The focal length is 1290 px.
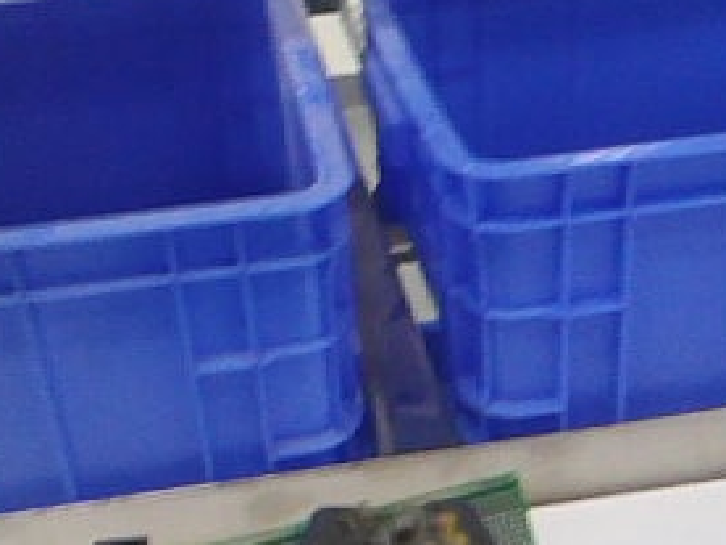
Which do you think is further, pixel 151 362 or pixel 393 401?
pixel 393 401

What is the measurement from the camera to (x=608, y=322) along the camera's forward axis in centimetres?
59.8

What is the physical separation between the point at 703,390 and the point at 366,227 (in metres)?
0.269

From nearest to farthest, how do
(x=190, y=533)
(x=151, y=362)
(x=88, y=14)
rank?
(x=151, y=362)
(x=190, y=533)
(x=88, y=14)

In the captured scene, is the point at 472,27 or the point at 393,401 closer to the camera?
the point at 393,401

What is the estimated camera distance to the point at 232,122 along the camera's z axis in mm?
841

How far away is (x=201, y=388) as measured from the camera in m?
0.583

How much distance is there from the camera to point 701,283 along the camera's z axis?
59.5cm

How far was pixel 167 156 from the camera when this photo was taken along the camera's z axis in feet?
2.778

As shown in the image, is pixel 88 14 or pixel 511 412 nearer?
pixel 511 412

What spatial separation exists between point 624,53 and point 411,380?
0.312 meters

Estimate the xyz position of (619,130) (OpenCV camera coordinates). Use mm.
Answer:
(175, -97, 880)

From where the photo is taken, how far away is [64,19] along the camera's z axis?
798mm

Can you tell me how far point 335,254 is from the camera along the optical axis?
1.842 ft

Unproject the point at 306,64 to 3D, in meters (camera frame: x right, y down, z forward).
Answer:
(-0.029, -0.107, 0.666)

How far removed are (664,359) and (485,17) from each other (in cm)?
30.3

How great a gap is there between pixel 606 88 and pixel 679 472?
1.055 ft

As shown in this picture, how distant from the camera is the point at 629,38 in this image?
2.789ft

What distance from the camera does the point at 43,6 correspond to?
2.602 ft

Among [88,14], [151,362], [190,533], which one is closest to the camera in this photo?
[151,362]

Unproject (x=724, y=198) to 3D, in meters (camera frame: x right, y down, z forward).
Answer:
(0.160, -0.033, 0.570)

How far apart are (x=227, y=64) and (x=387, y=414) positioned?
0.289 metres

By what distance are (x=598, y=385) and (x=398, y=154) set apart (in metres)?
0.168
